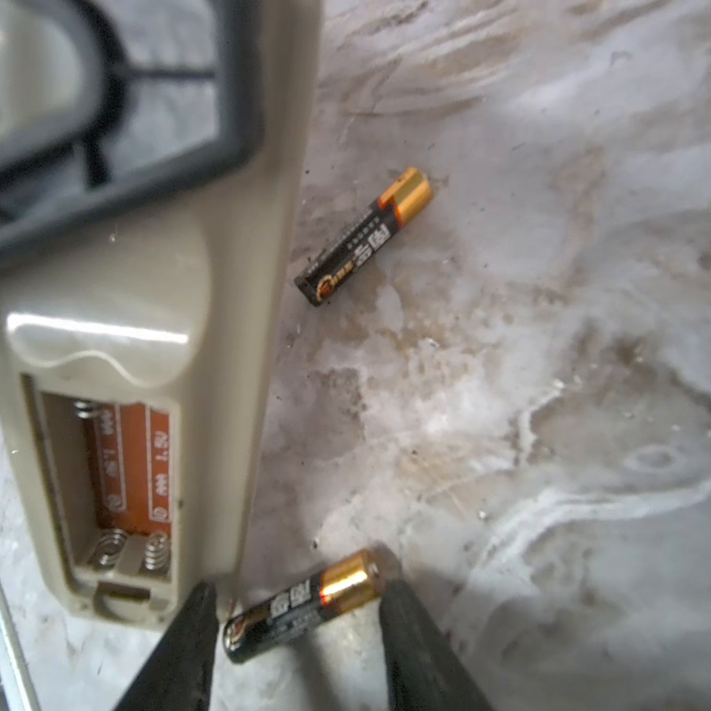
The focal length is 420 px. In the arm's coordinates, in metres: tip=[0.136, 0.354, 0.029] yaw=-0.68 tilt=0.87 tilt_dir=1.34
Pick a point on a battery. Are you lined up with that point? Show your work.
Battery: at (406, 196)
Where the gripper would land if it went straight down: (304, 600)
Error right in the image ≈ 0.032 m
Error up in the image ≈ 0.092 m
Image right, in the arm's axes = (cos(yaw), sin(yaw)) = (cos(-0.68), sin(-0.68)) = (0.778, -0.629)
Image up, in the arm's axes = (-sin(yaw), cos(yaw)) = (0.629, 0.778)
Move = error right * image right + error up * image up = 0.032 * (0.778, -0.629) + 0.092 * (0.629, 0.778) = (0.083, 0.051) m
Target = tip + move = (0.136, 0.354) + (0.083, 0.051) = (0.219, 0.405) m
Distance to move = sqrt(0.083^2 + 0.051^2) = 0.097 m
Lined up (within 0.02 m)? 0.097 >= 0.02, so no
